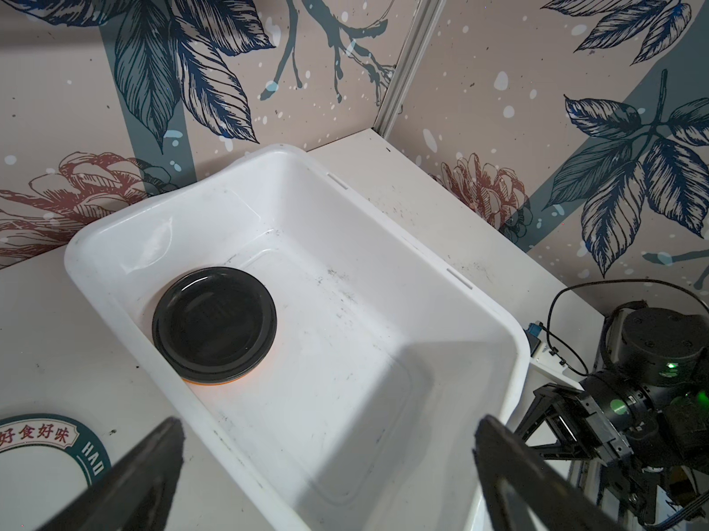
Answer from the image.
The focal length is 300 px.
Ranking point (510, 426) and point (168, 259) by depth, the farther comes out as point (510, 426).
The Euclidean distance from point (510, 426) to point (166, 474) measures 49.0 cm.
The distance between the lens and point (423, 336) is 45.5 cm.
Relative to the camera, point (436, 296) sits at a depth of 41.1 cm.
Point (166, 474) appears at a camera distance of 8.2 cm.
